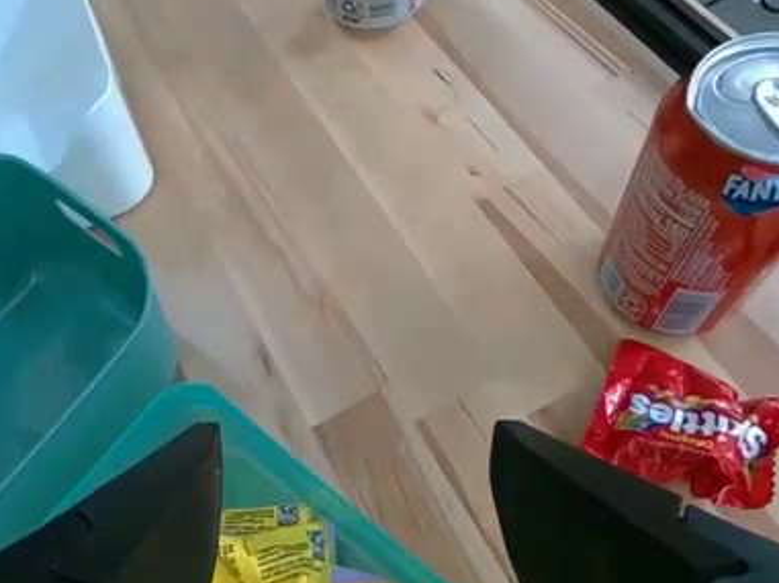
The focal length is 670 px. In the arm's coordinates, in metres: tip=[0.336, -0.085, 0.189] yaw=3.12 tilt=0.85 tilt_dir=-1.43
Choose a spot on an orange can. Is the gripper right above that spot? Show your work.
Orange can: pixel (732, 172)
Where the gripper would land: (402, 568)
Gap right in the picture: about 0.115 m
Gap up in the picture: about 0.111 m
Picture right, in the arm's axes = (cos(yaw), sin(yaw)) = (cos(3.12), sin(3.12)) = (-1.000, 0.022)
Picture up, in the arm's axes = (-sin(yaw), cos(yaw)) = (-0.022, -1.000)
Move = gap right * picture right + gap up * picture up = 0.115 * (-1.000, 0.022) + 0.111 * (-0.022, -1.000) = (-0.117, -0.108) m
Goal = tip + move = (0.336, -0.085) + (-0.117, -0.108) = (0.219, -0.193) m
Length of the move = sqrt((-0.117)^2 + (-0.108)^2) = 0.159 m
Lined up (within 0.02 m)? 0.159 >= 0.02, so no
